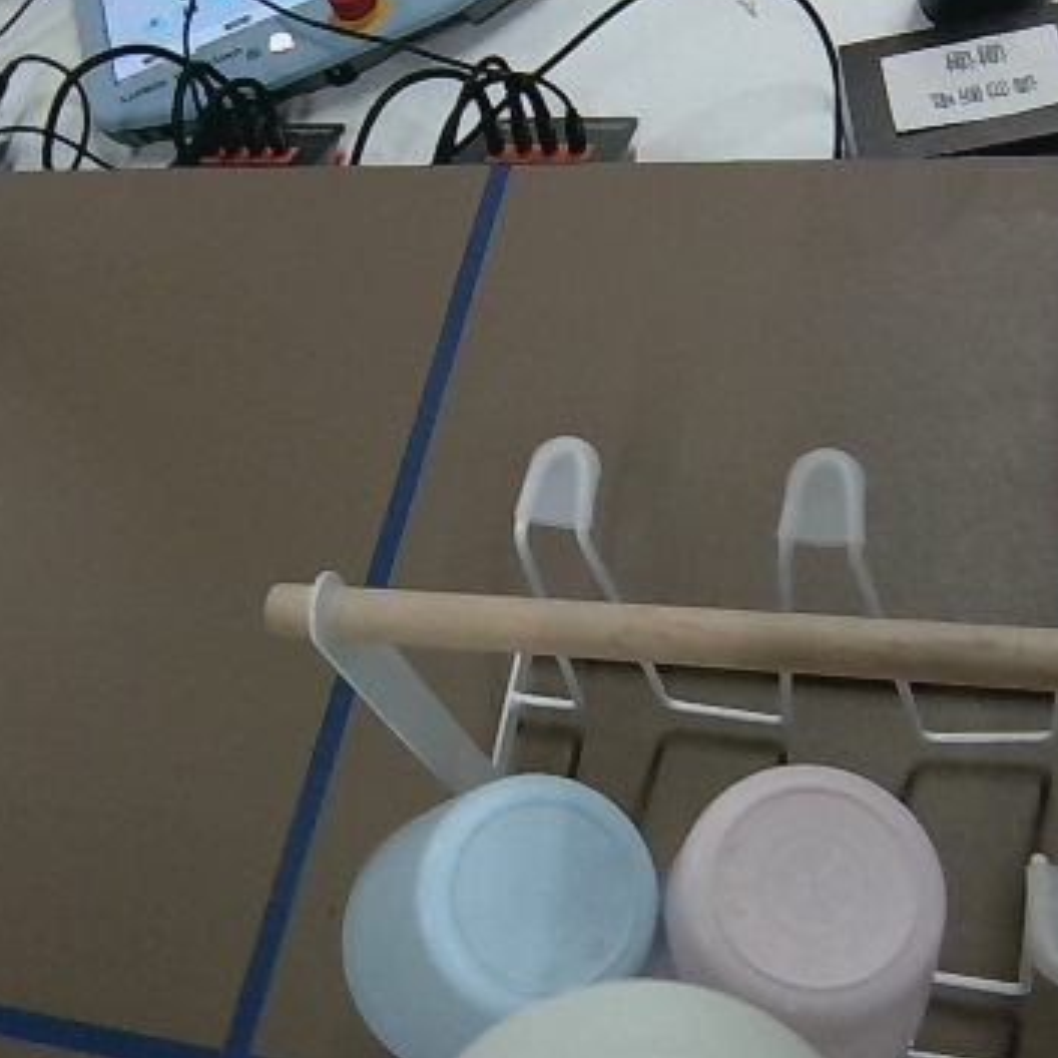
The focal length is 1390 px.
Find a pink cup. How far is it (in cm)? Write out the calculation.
Pixel: (807, 882)
Opposite edges: (695, 825), (930, 982)
Apparent size = sqrt((930 - 695)^2 + (982 - 825)^2) = 283 px
Physical size: about 5.8 cm
Depth = focal length * physical size / apparent size = 1390 * 5.8 / 283 = 28.5 cm
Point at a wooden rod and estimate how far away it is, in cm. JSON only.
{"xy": [972, 656], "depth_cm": 29.5}
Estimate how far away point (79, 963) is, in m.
0.50
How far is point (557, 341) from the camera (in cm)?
58.1
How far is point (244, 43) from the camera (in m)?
0.83
